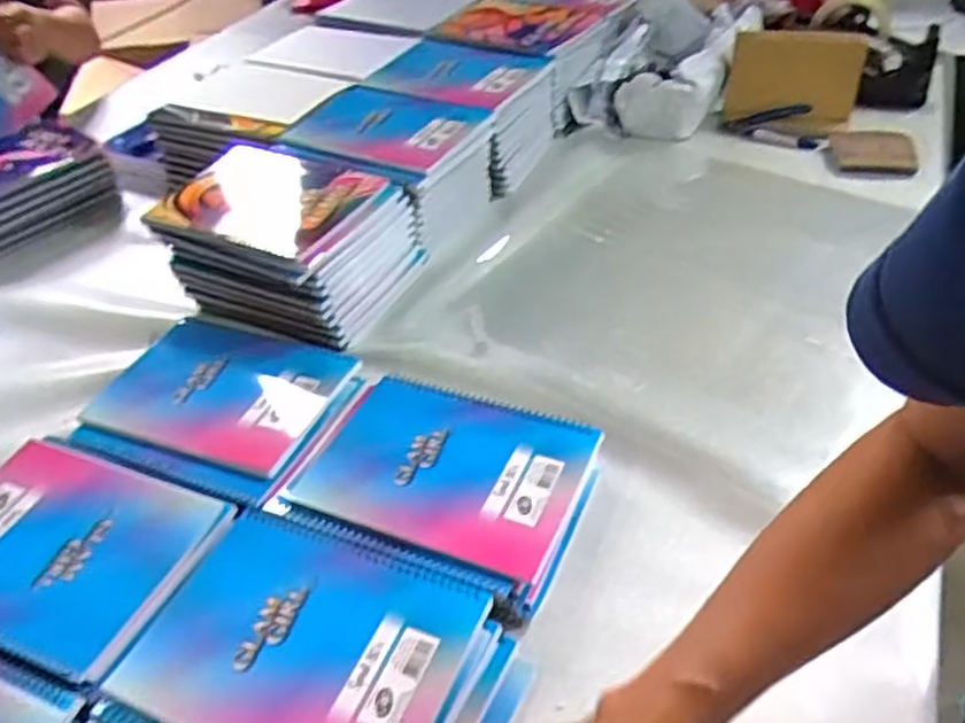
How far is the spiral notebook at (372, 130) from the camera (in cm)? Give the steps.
Edges: (304, 115), (485, 148)
True size ~ 20.7 cm
Size in the image = sqrt((485 - 304)**2 + (148 - 115)**2) = 184 px
Focal length ~ 770 px
Distance = focal length * true size / size in the image = 770 * 20.7 / 184 = 86.6 cm
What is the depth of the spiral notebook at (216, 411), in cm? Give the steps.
Edges: (71, 441), (360, 362)
True size ~ 25.9 cm
Size in the image = sqrt((360 - 71)**2 + (441 - 362)**2) = 300 px
Distance = focal length * true size / size in the image = 770 * 25.9 / 300 = 66.5 cm
